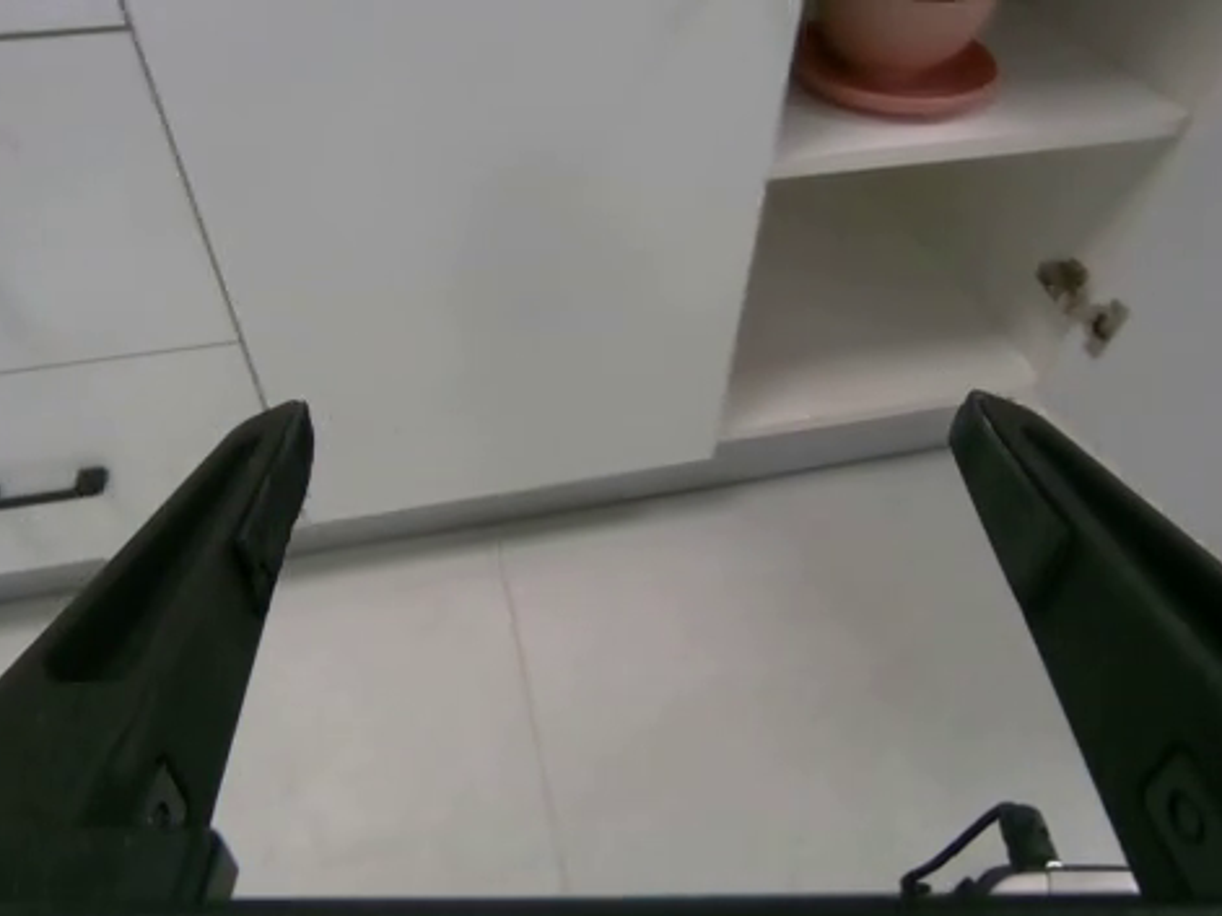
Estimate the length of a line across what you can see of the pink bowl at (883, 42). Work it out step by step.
True size ~ 10.4 cm
Edge pixels: (828, 42), (969, 42)
Size in pixels = 969 - 828 = 141 px
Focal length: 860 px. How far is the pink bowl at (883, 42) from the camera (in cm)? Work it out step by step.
Distance from the camera = focal length * true size / size in pixels = 860 * 10.4 / 141 = 63.4 cm
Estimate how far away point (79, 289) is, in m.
0.553
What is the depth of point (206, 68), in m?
0.470
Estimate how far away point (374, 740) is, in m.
0.737
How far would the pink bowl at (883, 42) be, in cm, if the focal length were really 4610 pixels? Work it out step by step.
Distance from the camera = focal length * true size / size in pixels = 4610 * 10.4 / 141 = 340.0 cm
